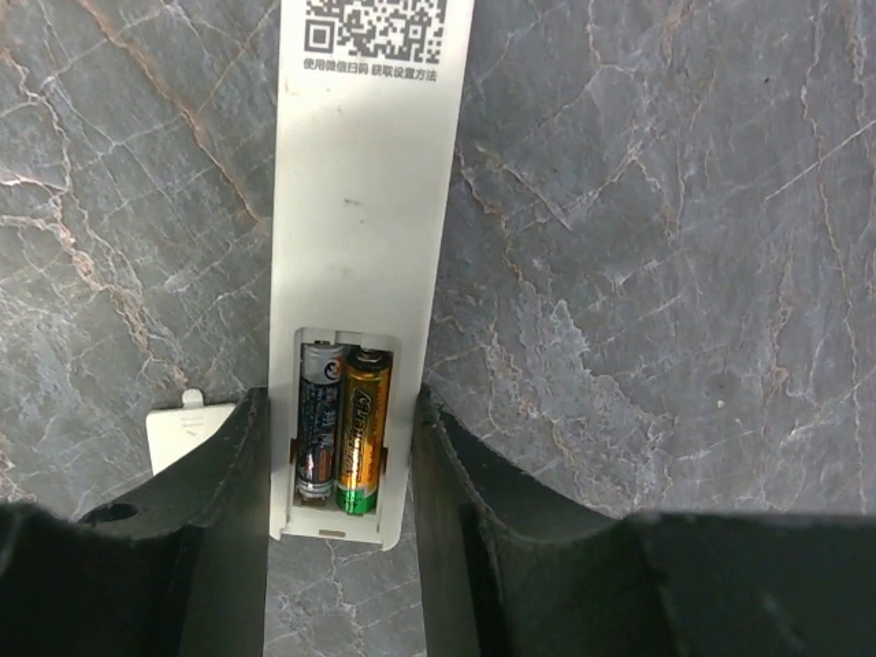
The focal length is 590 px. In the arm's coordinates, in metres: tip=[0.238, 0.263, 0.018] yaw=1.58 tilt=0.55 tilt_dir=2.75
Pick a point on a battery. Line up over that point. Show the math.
Battery: pixel (370, 363)
Spot straight below the gripper: (346, 396)
Offset right in the image ≈ 0.004 m
Offset up in the image ≈ 0.014 m
Image right, in the arm's axes = (cos(yaw), sin(yaw)) = (cos(1.58), sin(1.58)) = (-0.009, 1.000)
Image up, in the arm's axes = (-sin(yaw), cos(yaw)) = (-1.000, -0.009)
Move = offset right × image right + offset up × image up = 0.004 × (-0.009, 1.000) + 0.014 × (-1.000, -0.009) = (-0.014, 0.004) m
New position = tip + move = (0.238, 0.263) + (-0.014, 0.004) = (0.224, 0.267) m
Distance to move = √((-0.014)² + 0.004²) = 0.015 m
Lined up to begin with (within 0.02 m)? 0.015 < 0.02, so yes
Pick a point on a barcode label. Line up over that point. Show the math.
Barcode label: pixel (390, 30)
Spot straight below the gripper: (346, 396)
Offset right in the image ≈ 0.007 m
Offset up in the image ≈ 0.082 m
Image right, in the arm's axes = (cos(yaw), sin(yaw)) = (cos(1.58), sin(1.58)) = (-0.009, 1.000)
Image up, in the arm's axes = (-sin(yaw), cos(yaw)) = (-1.000, -0.009)
Move = offset right × image right + offset up × image up = 0.007 × (-0.009, 1.000) + 0.082 × (-1.000, -0.009) = (-0.082, 0.006) m
New position = tip + move = (0.238, 0.263) + (-0.082, 0.006) = (0.156, 0.269) m
Distance to move = √((-0.082)² + 0.006²) = 0.082 m
Lined up to begin with (within 0.02 m)? 0.082 ≥ 0.02, so no
